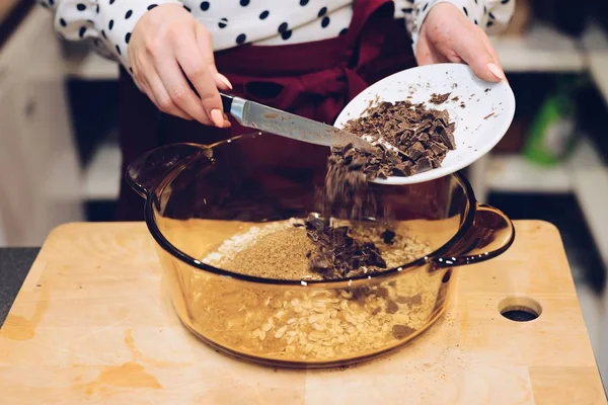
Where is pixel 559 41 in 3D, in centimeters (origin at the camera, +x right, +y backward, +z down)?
(59, -164, -37)

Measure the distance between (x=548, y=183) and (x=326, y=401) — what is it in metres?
1.20

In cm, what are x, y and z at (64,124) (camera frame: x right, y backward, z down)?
(-56, -166, -18)

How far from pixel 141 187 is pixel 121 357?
19 cm

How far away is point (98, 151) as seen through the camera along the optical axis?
1.87 metres

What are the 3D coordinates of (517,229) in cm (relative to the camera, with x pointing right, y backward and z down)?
(26, -87, 3)

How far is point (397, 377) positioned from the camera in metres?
0.67

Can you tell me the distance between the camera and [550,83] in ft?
5.73

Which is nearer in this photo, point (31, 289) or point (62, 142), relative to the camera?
point (31, 289)

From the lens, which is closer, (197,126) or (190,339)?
(190,339)

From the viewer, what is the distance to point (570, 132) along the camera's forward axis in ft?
5.49

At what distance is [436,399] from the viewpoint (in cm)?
65

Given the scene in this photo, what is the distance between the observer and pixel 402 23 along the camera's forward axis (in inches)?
39.2

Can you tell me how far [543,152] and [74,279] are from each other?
125 cm

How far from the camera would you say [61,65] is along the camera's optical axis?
5.37 feet

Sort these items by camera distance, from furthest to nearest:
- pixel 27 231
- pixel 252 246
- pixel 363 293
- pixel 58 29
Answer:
pixel 27 231, pixel 58 29, pixel 252 246, pixel 363 293

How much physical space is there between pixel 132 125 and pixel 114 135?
883 millimetres

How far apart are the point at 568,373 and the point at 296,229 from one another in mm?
343

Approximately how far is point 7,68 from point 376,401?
3.51ft

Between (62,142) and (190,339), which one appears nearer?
(190,339)

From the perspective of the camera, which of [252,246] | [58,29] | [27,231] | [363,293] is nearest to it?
[363,293]

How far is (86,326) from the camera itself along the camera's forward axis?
0.75 m

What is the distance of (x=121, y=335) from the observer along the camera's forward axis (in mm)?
735
